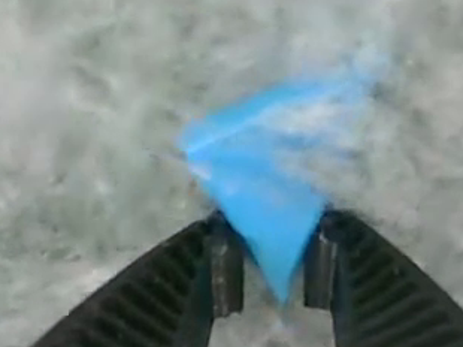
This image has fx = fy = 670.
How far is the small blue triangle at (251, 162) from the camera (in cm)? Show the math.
Actual size ≈ 2.2 cm
Edges: (182, 136), (312, 185)
Size in pixels = √((312 - 182)² + (185 - 136)²) = 139 px
Distance = focal length × actual size / size in pixels = 670 × 2.2 / 139 = 10.6 cm
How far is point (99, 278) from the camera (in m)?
0.118
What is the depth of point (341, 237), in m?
0.111
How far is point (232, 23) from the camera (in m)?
0.098
